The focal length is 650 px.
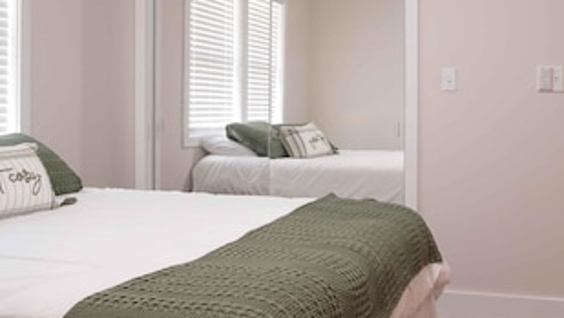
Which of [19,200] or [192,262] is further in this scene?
[19,200]

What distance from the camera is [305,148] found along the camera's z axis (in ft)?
12.0

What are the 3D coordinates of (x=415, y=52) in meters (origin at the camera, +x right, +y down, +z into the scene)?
(0.68, -0.54, 3.19)

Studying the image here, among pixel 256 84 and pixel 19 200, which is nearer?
pixel 19 200

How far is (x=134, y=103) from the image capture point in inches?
153

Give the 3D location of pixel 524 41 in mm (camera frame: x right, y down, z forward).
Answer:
(1179, -569, 2986)

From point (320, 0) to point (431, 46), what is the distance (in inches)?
28.3

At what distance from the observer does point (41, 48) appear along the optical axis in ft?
11.1

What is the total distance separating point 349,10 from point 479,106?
90cm

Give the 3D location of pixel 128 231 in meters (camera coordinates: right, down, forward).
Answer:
(-0.47, 0.22, 2.13)

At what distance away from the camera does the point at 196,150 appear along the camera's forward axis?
153 inches

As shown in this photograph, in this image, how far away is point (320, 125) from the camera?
142 inches

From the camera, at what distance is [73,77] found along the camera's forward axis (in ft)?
11.8

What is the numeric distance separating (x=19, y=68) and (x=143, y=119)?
0.80m

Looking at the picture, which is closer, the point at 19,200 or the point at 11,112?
the point at 19,200

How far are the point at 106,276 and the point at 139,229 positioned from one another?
1.88 feet

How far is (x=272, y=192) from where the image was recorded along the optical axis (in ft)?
12.2

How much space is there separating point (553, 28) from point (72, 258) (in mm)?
2334

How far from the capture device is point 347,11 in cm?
346

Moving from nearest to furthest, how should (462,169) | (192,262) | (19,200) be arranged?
1. (192,262)
2. (19,200)
3. (462,169)

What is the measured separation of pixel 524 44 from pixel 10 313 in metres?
2.48

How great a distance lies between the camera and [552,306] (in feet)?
9.94

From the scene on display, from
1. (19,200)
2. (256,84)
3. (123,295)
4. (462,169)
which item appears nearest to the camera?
(123,295)
